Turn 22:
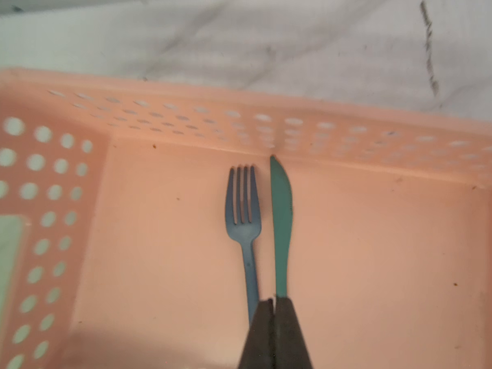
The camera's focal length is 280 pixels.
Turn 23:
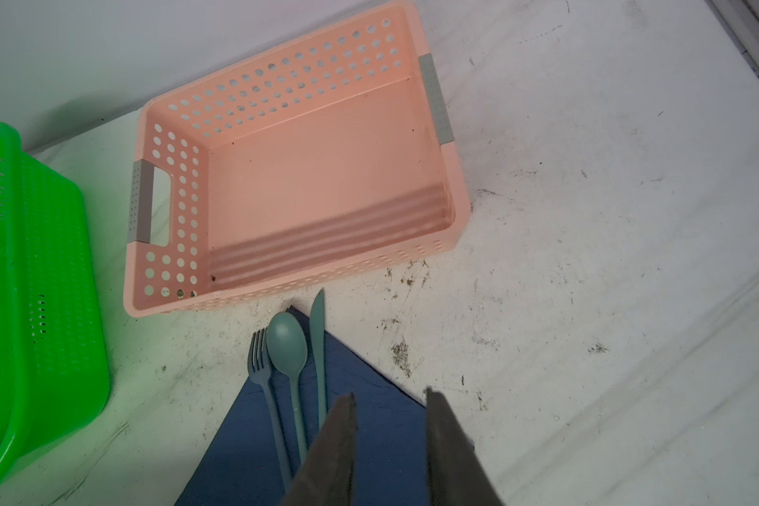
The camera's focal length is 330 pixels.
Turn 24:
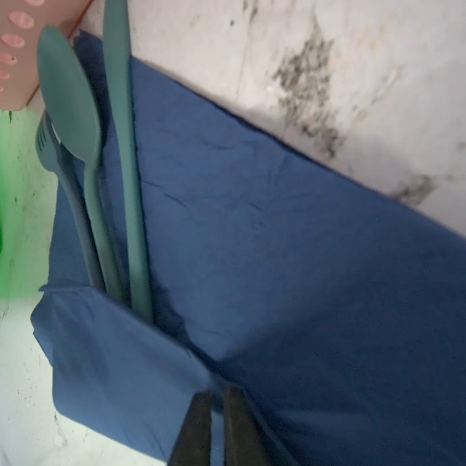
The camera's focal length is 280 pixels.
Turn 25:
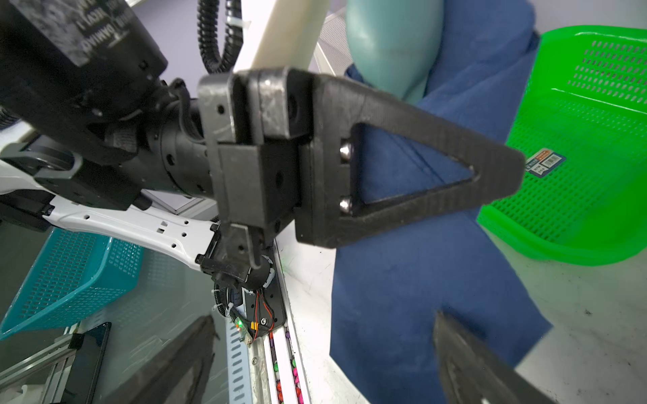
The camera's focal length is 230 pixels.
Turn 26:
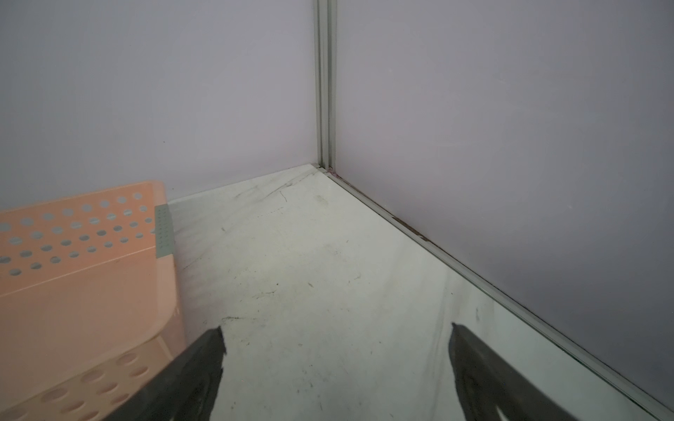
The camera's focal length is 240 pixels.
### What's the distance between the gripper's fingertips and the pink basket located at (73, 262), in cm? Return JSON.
{"result_cm": 33.2}

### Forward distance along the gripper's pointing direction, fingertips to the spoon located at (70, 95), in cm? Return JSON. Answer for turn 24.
{"result_cm": 7.6}

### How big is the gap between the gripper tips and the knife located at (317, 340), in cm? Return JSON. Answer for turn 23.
{"result_cm": 22.6}

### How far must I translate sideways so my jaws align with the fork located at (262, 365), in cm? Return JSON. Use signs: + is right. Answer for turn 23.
{"right_cm": -11.2}

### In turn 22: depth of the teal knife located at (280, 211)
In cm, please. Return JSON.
{"result_cm": 18.3}

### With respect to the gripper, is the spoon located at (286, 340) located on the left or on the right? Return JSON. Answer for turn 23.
{"result": "left"}

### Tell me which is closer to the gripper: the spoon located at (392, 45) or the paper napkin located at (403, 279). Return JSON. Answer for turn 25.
{"result": "paper napkin"}

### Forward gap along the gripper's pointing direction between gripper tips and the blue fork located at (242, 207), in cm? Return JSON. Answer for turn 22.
{"result_cm": 8.5}

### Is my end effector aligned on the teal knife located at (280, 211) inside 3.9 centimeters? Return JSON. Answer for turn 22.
{"result": true}

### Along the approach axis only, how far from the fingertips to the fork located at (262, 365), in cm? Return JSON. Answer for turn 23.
{"result_cm": 15.4}

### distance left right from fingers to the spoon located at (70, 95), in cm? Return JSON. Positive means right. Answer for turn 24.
{"right_cm": -6.1}

